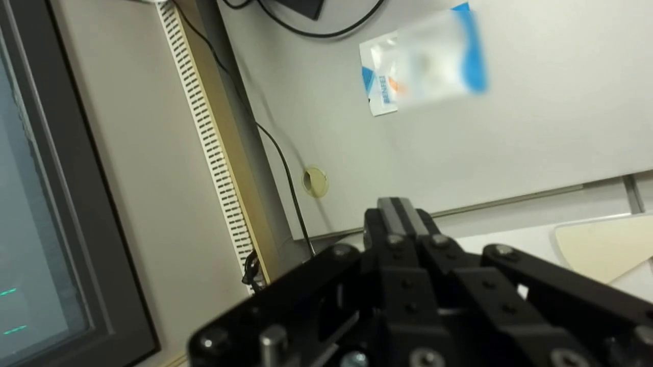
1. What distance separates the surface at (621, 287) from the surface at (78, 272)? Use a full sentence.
A straight line from the surface at (621, 287) to the surface at (78, 272) would be 70.5 cm long.
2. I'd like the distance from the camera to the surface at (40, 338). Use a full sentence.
Relative to the camera, the surface at (40, 338) sits at a depth of 53.8 cm.
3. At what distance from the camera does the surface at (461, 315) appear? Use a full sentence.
From the lens, the surface at (461, 315) is about 9.7 cm away.
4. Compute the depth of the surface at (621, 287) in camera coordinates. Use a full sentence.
The surface at (621, 287) lies at roughly 39.2 cm from the camera.
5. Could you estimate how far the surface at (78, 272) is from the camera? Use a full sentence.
The surface at (78, 272) lies at roughly 56.6 cm from the camera.
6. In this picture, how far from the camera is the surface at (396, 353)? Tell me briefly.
The camera depth at the surface at (396, 353) is 7.5 cm.
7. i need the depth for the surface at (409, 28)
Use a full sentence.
From where the picture was taken, the surface at (409, 28) is about 67.6 cm away.
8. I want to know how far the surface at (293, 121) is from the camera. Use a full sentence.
The camera is separated from the surface at (293, 121) by 83.7 cm.
